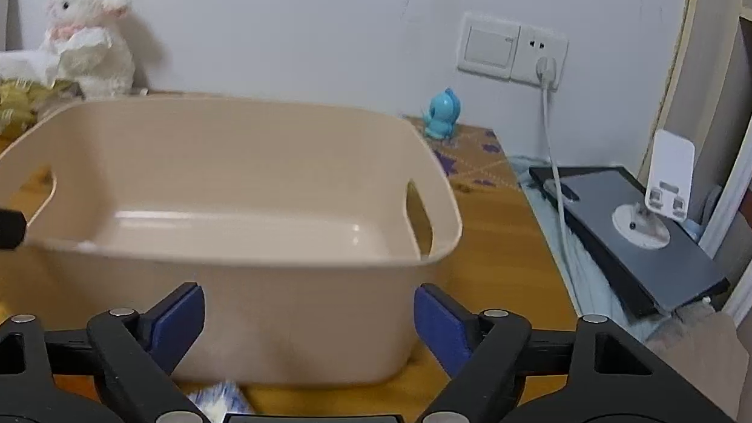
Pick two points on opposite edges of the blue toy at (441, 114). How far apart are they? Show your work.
Real size ~ 7.6 cm
Edge pixels: (434, 139), (449, 88)
Size in pixels = sqrt((449 - 434)**2 + (139 - 88)**2) = 53 px
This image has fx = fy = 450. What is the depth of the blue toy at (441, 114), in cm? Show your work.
Depth = focal length * real size / size in pixels = 450 * 7.6 / 53 = 64.5 cm
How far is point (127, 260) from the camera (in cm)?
19.6
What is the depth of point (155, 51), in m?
0.701
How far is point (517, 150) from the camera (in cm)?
70.3
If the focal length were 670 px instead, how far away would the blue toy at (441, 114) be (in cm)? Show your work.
Depth = focal length * real size / size in pixels = 670 * 7.6 / 53 = 96.1 cm
